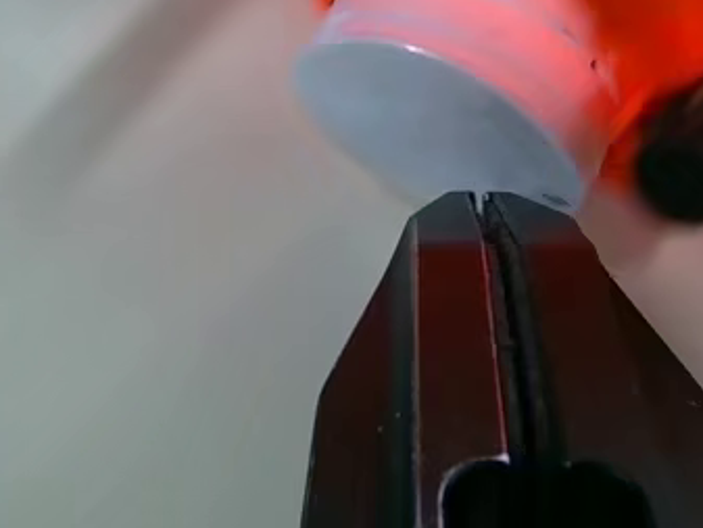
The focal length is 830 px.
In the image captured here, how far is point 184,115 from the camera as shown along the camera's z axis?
0.132m

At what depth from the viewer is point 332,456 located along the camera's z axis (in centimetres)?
6.2

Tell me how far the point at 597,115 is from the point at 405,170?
26 millimetres

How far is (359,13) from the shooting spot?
99 millimetres

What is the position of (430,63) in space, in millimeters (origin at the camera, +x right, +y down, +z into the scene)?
(9, -23, 95)

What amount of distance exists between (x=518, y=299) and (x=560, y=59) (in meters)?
0.041

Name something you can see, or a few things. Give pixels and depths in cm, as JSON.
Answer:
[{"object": "white tube", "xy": [472, 32], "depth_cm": 9.5}]

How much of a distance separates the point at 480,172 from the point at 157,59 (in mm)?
63

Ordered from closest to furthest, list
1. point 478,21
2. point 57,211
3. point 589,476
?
point 589,476 < point 478,21 < point 57,211

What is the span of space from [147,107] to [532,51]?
0.067 meters

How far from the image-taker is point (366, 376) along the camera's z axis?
0.067 m

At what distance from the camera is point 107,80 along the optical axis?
0.137 m

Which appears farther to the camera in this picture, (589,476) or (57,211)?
(57,211)

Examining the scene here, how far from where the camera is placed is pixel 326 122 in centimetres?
11.1

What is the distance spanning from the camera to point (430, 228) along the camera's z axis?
0.279ft

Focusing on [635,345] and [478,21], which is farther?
[478,21]

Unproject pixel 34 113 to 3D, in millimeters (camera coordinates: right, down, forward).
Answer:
(-52, -25, 136)

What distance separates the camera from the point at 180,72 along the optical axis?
0.135 meters
